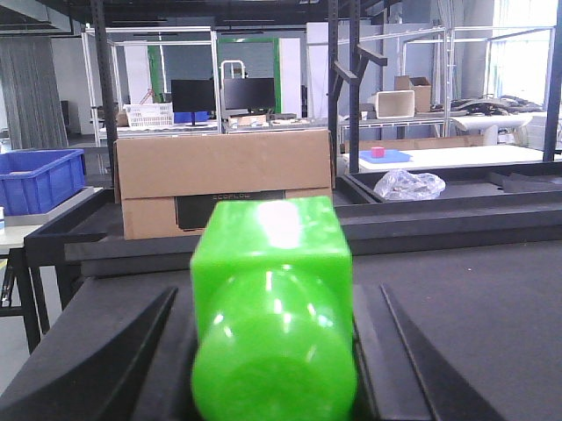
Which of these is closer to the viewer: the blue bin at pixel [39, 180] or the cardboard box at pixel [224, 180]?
The cardboard box is in front.
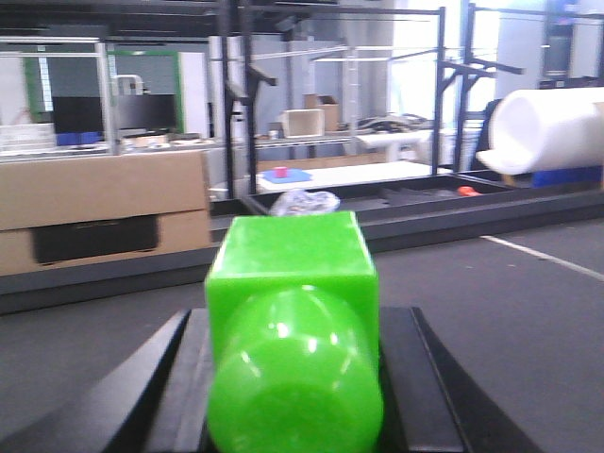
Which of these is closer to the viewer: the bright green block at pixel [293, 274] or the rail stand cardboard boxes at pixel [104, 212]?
The bright green block is in front.
